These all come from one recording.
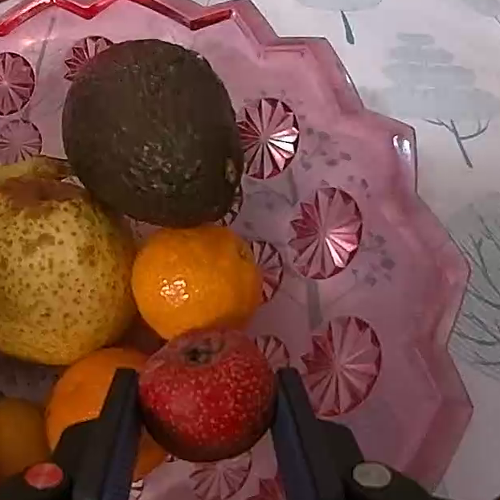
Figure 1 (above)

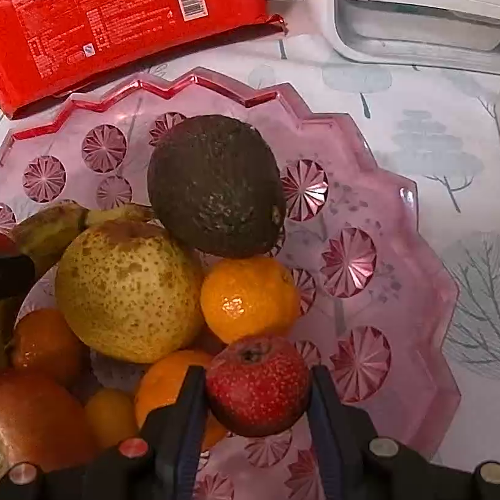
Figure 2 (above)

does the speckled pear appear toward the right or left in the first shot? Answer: left
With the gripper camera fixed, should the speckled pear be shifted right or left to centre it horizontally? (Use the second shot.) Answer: right
